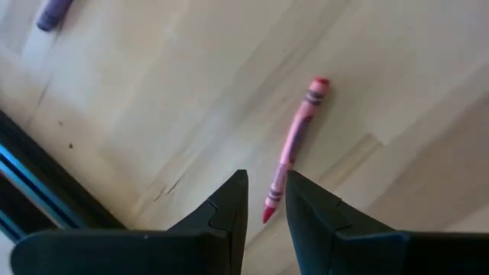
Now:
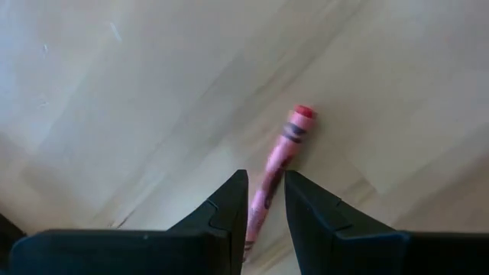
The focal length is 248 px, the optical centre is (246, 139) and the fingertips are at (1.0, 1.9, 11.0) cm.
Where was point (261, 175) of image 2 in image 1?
[288, 133]
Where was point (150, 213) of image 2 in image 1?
[196, 177]
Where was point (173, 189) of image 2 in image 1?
[215, 155]
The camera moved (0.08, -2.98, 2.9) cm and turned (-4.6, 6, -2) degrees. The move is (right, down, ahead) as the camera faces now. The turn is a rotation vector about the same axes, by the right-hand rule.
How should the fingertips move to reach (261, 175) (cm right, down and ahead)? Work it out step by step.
Same point in image 1: (288, 133)
Lens distortion: small
Corrected for the turn = (288, 133) rotated by (4.6, -6, 2) degrees = (262, 114)
Disparity in y = 114 − 175 = -61 px
Pixels from centre = 114 − 139 = -25 px
Depth = (focal length × move down − pixels from centre × move ahead) / disparity = (248 × (-2.98) − (-25) × 2.9) / (-61) = (-739.04 − (-72.5)) / (-61) = -666.54 / (-61) = 10.9 cm
Right of the camera = (x − centre x) × depth / focal length = (261 − 246) × 10.9 / 248 = 0.7 cm
Down from the camera = (y − centre y) × depth / focal length = (175 − 139) × 10.9 / 248 = 1.6 cm
From the fingertips = (right, down, depth) − fingertips = (0.7, 1.6, 10.9) − (1.0, 1.9, 11.0) = (-0.3, -0.3, -0.1) cm
Is that point where the fingertips would close? yes
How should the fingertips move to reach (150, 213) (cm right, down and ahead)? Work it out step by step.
Same point in image 1: (196, 177)
Lens distortion: small
Corrected for the turn = (196, 177) rotated by (4.6, -6, 2) degrees = (168, 155)
Disparity in y = 155 − 213 = -58 px
Pixels from centre = 155 − 139 = 16 px
Depth = (focal length × move down − pixels from centre × move ahead) / disparity = (248 × (-2.98) − 16 × 2.9) / (-58) = (-739.04 − 46.4) / (-58) = -785.44 / (-58) = 13.5 cm
Right of the camera = (x − centre x) × depth / focal length = (150 − 246) × 13.5 / 248 = -5.2 cm
Down from the camera = (y − centre y) × depth / focal length = (213 − 139) × 13.5 / 248 = 4.0 cm
From the fingertips = (right, down, depth) − fingertips = (-5.2, 4.0, 13.5) − (1.0, 1.9, 11.0) = (-6.2, 2.1, 2.5) cm
Is that point where the fingertips would close? no
